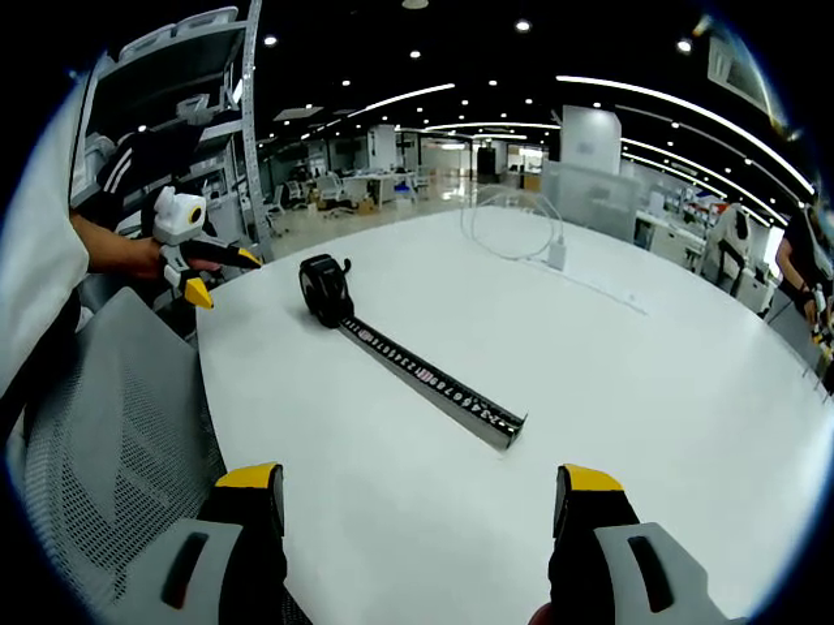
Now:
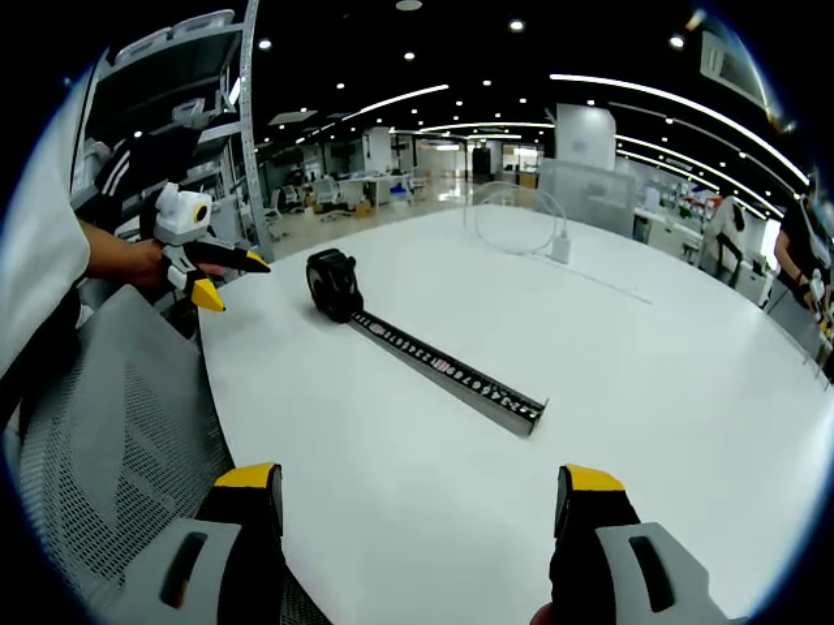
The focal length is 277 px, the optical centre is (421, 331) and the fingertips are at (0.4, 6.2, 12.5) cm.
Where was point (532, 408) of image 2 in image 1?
[511, 422]
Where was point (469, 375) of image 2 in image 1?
[451, 386]
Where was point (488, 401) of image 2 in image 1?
[467, 413]
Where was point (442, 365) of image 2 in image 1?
[425, 375]
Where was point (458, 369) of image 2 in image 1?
[440, 379]
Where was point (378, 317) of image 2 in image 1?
[367, 323]
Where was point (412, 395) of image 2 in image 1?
[397, 403]
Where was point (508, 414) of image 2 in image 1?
[487, 427]
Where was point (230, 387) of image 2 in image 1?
[224, 386]
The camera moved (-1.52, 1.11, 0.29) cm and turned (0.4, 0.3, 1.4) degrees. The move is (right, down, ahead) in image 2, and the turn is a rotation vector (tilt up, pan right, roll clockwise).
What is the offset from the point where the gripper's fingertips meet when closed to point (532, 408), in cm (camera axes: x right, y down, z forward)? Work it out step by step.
In image 1: (511, 422)
Lens distortion: too large to triangulate
Depth by eye ≈ 19.8 cm
Right of the camera ≈ 8.7 cm
Down from the camera ≈ 6.0 cm
Offset = (right, down, depth) - fingertips = (8.7, 6.0, 19.8) - (0.4, 6.2, 12.5) = (8.3, -0.2, 7.3) cm
Between the fingers? no
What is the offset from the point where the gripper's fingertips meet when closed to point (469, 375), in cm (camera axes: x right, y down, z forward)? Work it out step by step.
In image 1: (451, 386)
Lens distortion: small
With the camera's turn undone = (451, 386) rotated by (-0.4, -0.3, -1.4) degrees = (451, 387)
Disparity in x = 451 - 469 = -18 px
Pixels from centre = 451 - 421 = 30 px
Depth = (focal length · move right - pixels from centre · move ahead) / disparity = (277 · (-1.52) - 30 · 0.29) / (-18) = (-421.04 - 8.7) / (-18) = -429.74 / (-18) = 23.9 cm
Right of the camera ≈ 4.3 cm
Down from the camera ≈ 3.9 cm
Offset = (right, down, depth) - fingertips = (4.3, 3.9, 23.9) - (0.4, 6.2, 12.5) = (3.9, -2.3, 11.4) cm
Between the fingers? no
